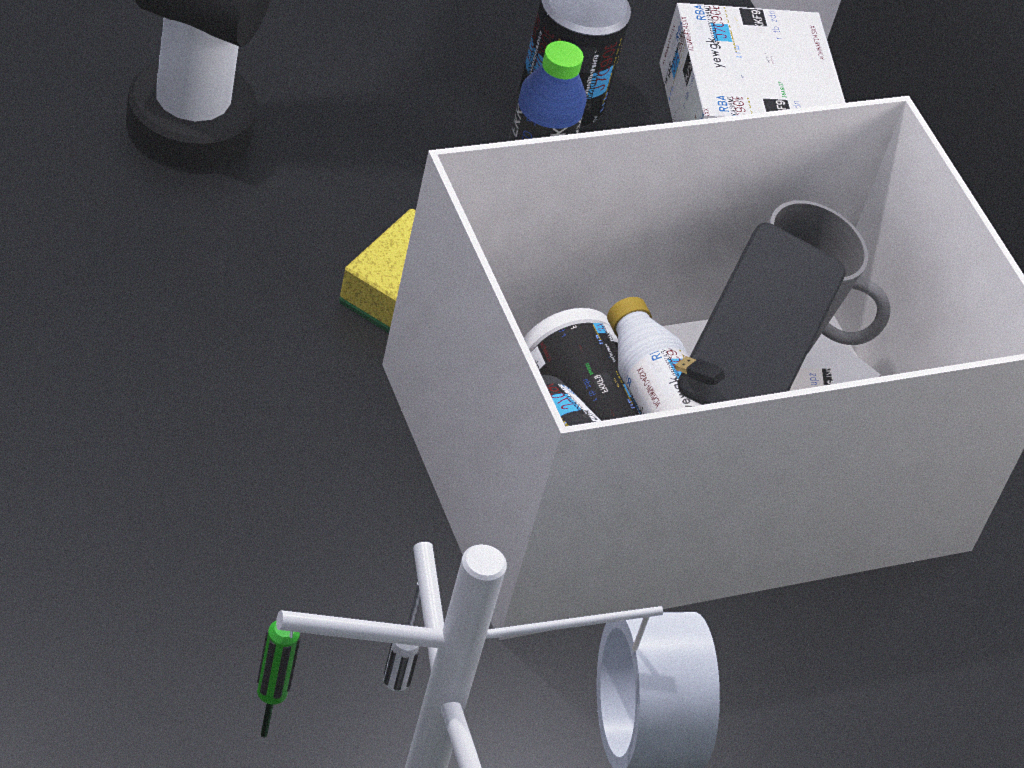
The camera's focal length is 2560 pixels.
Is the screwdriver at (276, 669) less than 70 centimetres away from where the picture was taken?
no
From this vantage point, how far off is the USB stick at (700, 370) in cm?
175
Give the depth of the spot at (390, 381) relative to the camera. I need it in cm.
190
